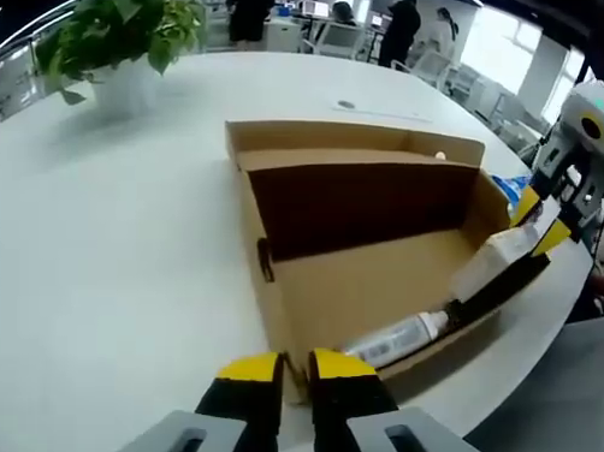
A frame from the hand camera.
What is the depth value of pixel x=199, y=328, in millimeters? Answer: 181 millimeters
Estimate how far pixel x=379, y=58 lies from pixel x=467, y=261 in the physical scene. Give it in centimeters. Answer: 317.7 centimeters
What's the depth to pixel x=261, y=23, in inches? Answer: 81.1 inches
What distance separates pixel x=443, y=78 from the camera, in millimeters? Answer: 2351 millimeters
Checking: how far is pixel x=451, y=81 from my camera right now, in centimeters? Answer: 345.5 centimeters
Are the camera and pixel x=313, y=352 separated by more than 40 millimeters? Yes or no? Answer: yes
